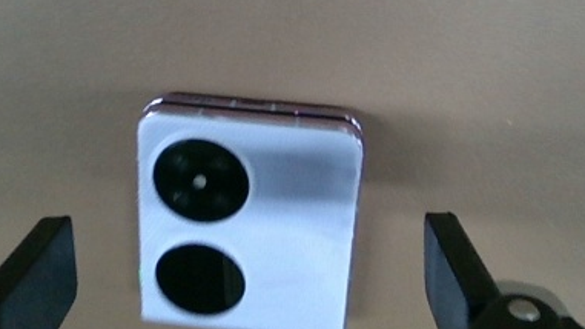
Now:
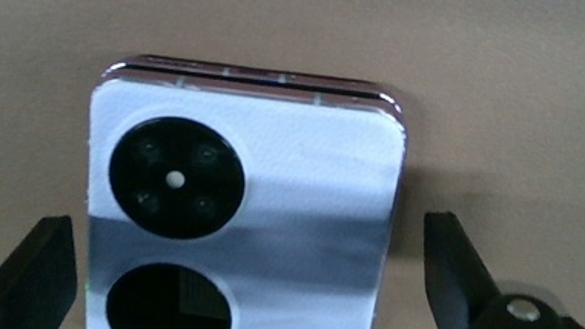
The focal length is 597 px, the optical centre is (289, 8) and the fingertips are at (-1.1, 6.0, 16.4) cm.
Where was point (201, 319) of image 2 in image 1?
[224, 280]
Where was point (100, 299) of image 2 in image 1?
[150, 268]
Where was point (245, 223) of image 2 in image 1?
[251, 212]
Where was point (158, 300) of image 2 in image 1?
[192, 268]
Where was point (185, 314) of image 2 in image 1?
[211, 277]
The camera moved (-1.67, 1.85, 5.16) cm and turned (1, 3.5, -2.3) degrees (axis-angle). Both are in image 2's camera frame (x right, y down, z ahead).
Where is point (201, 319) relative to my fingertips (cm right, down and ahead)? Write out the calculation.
In image 1: (224, 280)
Lens distortion: small
Corrected for the turn = (224, 280) rotated by (-1, -3.5, 2.3) degrees = (175, 292)
Parallax in y = 292 - 319 = -27 px
Pixels from centre = 292 - 8 = 284 px
Depth = (focal length * move down - pixels from centre * move ahead) / parallax = (597 * 1.85 - 284 * 5.16) / (-27) = (1104.45 - 1465.44) / (-27) = -360.99 / (-27) = 13.4 cm
Right of the camera = (x - centre x) * depth / focal length = (201 - 289) * 13.4 / 597 = -2.0 cm
Down from the camera = (y - centre y) * depth / focal length = (319 - 8) * 13.4 / 597 = 7.0 cm
From the fingertips = (right, down, depth) - fingertips = (-2.0, 7.0, 13.4) - (-1.1, 6.0, 16.4) = (-0.9, 1.0, -3.0) cm
If I closed now, would that point be between the fingertips? maybe
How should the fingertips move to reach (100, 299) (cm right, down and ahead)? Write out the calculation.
In image 1: (150, 268)
Lens distortion: small
Corrected for the turn = (150, 268) rotated by (-1, -3.5, 2.3) degrees = (99, 278)
Parallax in y = 278 - 299 = -21 px
Pixels from centre = 278 - 8 = 270 px
Depth = (focal length * move down - pixels from centre * move ahead) / parallax = (597 * 1.85 - 270 * 5.16) / (-21) = (1104.45 - 1393.2) / (-21) = -288.75 / (-21) = 13.8 cm
Right of the camera = (x - centre x) * depth / focal length = (100 - 289) * 13.8 / 597 = -4.4 cm
Down from the camera = (y - centre y) * depth / focal length = (299 - 8) * 13.8 / 597 = 6.7 cm
From the fingertips = (right, down, depth) - fingertips = (-4.4, 6.7, 13.8) - (-1.1, 6.0, 16.4) = (-3.3, 0.7, -2.6) cm
If I closed now, would that point be between the fingertips? maybe
